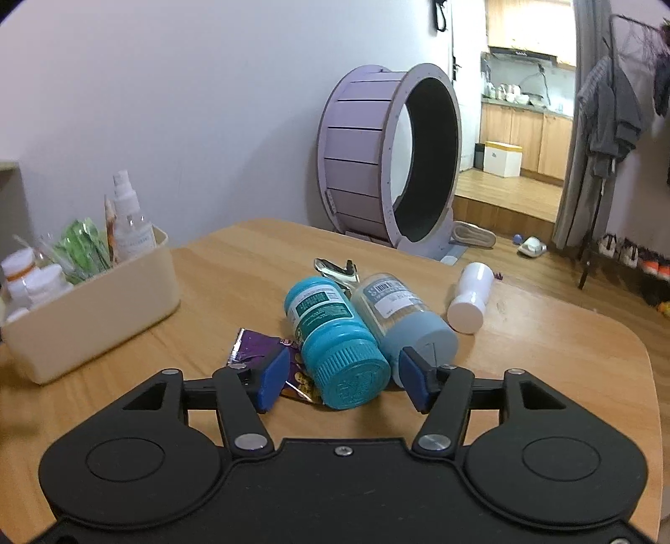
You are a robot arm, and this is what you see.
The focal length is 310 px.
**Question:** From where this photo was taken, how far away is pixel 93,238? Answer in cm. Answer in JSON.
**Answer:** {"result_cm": 25.0}

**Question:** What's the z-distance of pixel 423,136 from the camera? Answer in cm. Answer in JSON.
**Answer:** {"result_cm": 149.7}

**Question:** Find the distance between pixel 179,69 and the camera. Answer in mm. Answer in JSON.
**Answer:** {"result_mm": 652}

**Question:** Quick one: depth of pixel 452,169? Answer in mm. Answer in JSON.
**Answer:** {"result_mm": 1489}

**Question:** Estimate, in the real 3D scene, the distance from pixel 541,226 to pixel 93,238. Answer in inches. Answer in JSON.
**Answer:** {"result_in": 80.2}

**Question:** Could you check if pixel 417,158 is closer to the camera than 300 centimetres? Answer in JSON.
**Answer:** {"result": true}

